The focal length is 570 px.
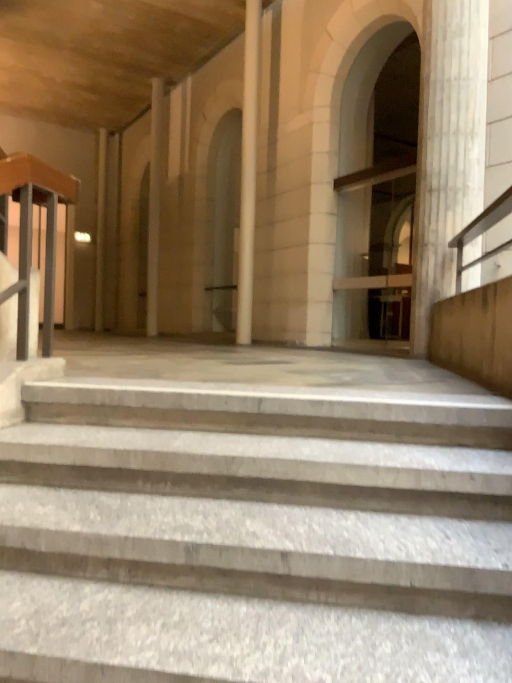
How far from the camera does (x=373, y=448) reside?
6.39ft

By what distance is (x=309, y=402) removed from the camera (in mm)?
2105

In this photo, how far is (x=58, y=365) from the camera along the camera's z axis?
8.36ft

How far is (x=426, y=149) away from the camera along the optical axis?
4543mm

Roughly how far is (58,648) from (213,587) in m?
0.41

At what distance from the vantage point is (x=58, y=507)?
175 cm

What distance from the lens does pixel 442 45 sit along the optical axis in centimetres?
448

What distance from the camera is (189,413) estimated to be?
2195mm

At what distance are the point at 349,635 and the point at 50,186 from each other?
7.02 ft

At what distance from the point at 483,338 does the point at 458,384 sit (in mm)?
290

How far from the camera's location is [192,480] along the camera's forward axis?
1.96m

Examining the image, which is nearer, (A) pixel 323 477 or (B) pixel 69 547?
(B) pixel 69 547

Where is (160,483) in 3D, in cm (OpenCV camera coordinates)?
(-32, 51, 195)

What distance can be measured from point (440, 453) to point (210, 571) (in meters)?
0.85

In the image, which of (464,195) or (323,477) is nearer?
(323,477)

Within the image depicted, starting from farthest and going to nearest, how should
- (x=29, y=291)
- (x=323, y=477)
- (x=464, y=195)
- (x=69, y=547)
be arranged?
1. (x=464, y=195)
2. (x=29, y=291)
3. (x=323, y=477)
4. (x=69, y=547)

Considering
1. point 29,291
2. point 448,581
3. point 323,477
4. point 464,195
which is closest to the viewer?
point 448,581

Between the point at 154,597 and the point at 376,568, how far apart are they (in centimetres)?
58

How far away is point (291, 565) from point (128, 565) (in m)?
0.47

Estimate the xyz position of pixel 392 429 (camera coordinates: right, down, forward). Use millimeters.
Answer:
(507, 353, 2111)

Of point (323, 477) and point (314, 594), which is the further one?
point (323, 477)

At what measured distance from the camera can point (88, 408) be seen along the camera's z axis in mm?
2260

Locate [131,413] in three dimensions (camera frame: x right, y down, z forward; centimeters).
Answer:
(-49, 31, 224)
